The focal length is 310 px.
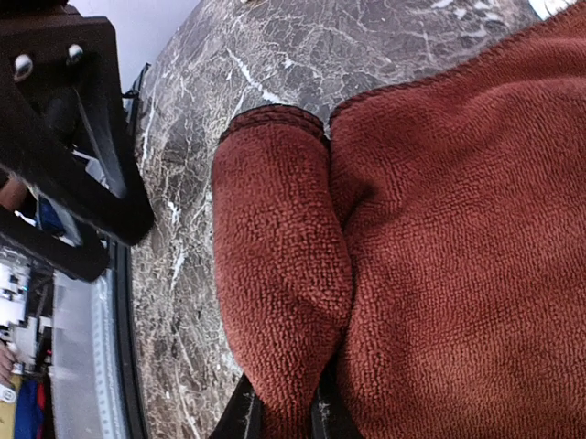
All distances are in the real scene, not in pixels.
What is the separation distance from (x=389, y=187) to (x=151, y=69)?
50.7 cm

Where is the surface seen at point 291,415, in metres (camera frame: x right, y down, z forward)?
(0.002, 0.047, 0.066)

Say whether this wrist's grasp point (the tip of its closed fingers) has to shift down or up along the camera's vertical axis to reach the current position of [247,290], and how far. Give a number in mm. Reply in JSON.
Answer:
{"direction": "up", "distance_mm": 34}

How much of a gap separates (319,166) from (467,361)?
0.233 ft

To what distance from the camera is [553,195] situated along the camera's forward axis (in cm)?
6.4

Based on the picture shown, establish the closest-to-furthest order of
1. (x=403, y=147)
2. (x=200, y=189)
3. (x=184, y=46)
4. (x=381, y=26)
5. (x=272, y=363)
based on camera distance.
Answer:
1. (x=272, y=363)
2. (x=403, y=147)
3. (x=381, y=26)
4. (x=200, y=189)
5. (x=184, y=46)

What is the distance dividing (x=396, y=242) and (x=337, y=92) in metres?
0.091

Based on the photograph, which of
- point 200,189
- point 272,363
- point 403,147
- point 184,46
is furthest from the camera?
point 184,46

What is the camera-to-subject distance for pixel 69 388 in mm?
366

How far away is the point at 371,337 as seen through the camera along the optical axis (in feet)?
0.260

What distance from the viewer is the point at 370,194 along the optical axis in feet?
0.316

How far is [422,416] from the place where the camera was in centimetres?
7.2

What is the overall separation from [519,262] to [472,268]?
0.014 meters

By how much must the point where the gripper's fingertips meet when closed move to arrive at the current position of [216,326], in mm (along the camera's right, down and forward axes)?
(-37, 5, 67)

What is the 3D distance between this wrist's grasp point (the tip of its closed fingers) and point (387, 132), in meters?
0.087

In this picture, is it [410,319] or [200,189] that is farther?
[200,189]

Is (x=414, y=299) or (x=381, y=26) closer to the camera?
(x=414, y=299)

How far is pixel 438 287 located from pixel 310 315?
37 millimetres

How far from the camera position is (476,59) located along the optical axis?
0.286 ft

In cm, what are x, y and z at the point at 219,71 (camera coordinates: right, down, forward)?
(-5.7, -13.0, 25.1)

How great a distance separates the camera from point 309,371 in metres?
0.072

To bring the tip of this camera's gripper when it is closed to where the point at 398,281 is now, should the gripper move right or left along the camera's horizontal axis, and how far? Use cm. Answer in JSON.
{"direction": "right", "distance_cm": 3.2}

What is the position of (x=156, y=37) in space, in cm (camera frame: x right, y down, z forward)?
(-24.2, -34.6, 48.9)

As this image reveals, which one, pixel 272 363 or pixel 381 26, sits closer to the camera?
pixel 272 363

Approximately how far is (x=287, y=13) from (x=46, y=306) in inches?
32.15

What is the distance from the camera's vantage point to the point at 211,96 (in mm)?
246

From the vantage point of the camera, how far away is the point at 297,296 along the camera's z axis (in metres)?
0.078
